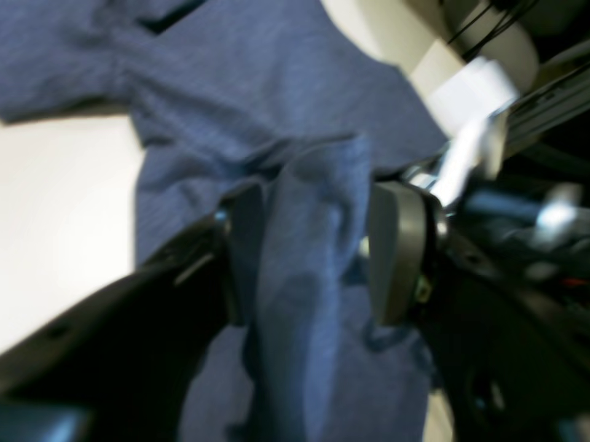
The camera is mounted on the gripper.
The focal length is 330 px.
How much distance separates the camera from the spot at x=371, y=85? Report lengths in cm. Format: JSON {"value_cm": 39.2}
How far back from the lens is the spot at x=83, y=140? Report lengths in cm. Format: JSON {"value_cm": 25.0}
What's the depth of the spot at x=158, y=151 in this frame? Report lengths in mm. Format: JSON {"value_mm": 261}
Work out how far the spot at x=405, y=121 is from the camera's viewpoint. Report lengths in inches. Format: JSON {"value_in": 15.6}
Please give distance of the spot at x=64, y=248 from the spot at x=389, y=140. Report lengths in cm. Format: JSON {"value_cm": 31.1}
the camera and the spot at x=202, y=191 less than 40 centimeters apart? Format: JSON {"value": true}
